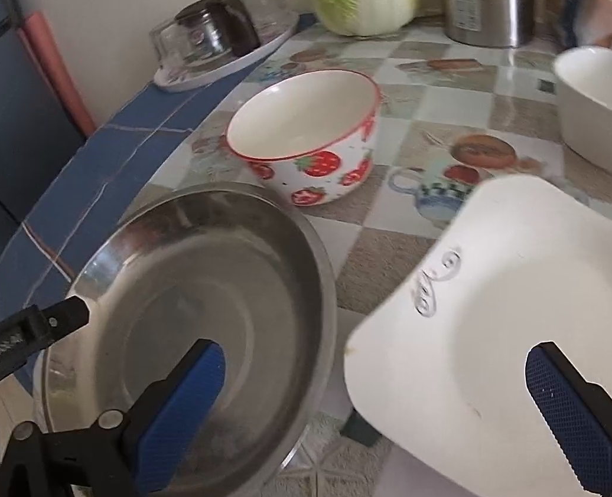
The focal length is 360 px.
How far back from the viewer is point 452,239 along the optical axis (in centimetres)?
18.7

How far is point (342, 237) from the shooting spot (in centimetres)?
24.2

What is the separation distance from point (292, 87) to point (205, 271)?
0.533ft

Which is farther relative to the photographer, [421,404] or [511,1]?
[511,1]

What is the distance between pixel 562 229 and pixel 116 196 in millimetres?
424

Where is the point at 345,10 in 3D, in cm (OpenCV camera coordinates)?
(3.8, -29.8, 38.3)

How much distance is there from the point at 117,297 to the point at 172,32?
0.483m

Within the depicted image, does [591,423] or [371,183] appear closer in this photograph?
[591,423]

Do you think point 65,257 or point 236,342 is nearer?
point 236,342

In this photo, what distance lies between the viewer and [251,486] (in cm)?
13.5

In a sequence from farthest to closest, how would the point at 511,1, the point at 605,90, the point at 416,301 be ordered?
the point at 511,1
the point at 605,90
the point at 416,301

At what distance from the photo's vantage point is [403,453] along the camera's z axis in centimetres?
15.2

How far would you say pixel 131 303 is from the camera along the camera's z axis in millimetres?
268

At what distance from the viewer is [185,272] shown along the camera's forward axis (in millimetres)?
268

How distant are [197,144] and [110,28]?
0.850 metres

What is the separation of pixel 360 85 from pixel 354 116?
0.030 m

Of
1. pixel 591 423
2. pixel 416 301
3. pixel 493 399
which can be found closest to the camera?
pixel 591 423

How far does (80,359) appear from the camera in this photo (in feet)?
0.782

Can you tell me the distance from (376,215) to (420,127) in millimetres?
102

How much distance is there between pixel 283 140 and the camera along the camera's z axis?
0.303 m

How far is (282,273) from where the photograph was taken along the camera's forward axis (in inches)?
9.41

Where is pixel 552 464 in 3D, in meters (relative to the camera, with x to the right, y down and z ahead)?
(0.106, 0.102, 0.115)

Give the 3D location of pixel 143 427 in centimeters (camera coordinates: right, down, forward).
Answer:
(-3.9, 4.0, 7.0)
